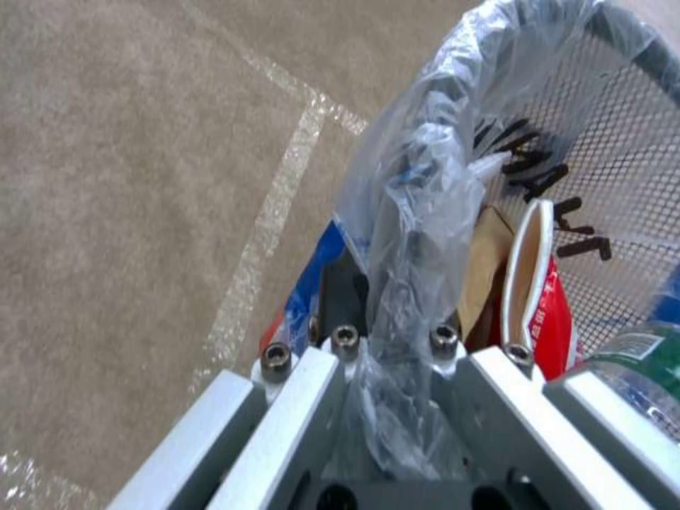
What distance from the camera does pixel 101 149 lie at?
19.82 inches

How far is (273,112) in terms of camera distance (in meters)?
0.65

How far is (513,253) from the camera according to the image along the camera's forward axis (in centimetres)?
15.7

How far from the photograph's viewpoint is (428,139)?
97mm

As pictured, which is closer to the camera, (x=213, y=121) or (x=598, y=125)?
(x=598, y=125)

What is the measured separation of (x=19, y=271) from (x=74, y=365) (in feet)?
0.37

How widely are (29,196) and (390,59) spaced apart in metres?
0.73

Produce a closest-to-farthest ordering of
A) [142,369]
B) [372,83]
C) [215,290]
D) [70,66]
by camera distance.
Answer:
1. [142,369]
2. [215,290]
3. [70,66]
4. [372,83]

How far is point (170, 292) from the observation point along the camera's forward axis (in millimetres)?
452

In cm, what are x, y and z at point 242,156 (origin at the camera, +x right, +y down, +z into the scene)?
(-16.2, -12.0, 58.3)

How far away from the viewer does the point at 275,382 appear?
87 mm

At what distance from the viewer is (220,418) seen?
6.8 cm

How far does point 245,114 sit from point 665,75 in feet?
1.94

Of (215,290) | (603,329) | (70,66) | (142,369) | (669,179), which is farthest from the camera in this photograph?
(70,66)

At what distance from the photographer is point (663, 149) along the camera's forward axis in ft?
0.48

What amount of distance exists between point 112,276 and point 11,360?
0.11 m

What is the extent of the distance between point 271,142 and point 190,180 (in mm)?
152

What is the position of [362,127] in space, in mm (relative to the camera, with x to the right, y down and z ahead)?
(49, -192, 709)

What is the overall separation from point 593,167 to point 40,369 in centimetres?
51.1

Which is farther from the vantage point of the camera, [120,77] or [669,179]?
[120,77]

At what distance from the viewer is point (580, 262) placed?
193 millimetres

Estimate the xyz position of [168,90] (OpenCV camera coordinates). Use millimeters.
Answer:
(-292, -208, 590)
